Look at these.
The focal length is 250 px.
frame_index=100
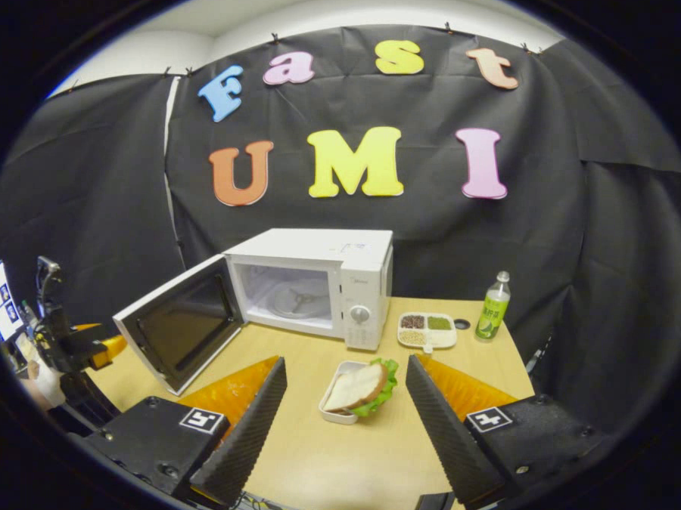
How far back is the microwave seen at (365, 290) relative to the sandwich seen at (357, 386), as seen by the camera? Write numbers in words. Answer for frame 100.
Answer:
Fourteen centimetres
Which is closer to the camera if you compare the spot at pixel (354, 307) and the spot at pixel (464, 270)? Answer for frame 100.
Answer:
The spot at pixel (354, 307)
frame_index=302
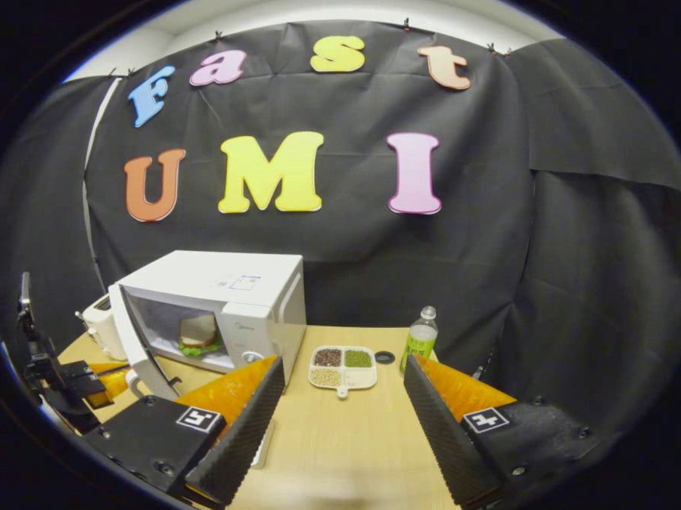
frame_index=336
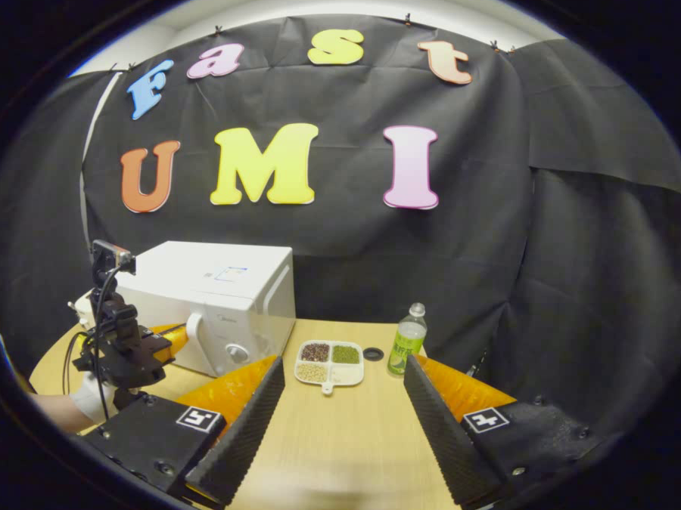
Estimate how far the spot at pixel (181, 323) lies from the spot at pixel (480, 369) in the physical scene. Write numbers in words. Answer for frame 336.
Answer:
One hundred eight centimetres
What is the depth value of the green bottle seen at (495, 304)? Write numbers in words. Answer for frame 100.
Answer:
Forty-eight centimetres
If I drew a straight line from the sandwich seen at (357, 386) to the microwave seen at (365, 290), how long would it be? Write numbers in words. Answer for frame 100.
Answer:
Twenty-two centimetres
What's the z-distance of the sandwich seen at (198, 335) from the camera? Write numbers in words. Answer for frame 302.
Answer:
Forty-nine centimetres
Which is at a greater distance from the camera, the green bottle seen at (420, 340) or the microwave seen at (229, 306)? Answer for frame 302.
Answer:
The green bottle
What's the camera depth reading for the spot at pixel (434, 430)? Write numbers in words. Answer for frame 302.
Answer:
Seven centimetres
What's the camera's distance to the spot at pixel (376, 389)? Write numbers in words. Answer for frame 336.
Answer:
Forty-four centimetres
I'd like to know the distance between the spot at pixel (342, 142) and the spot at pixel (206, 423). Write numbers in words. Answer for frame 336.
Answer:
Seventy-six centimetres
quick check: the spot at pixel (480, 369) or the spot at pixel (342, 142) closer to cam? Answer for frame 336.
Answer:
The spot at pixel (342, 142)
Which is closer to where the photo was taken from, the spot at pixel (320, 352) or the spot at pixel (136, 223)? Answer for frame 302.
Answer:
The spot at pixel (320, 352)
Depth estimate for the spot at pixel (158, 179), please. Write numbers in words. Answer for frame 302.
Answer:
Sixty-nine centimetres
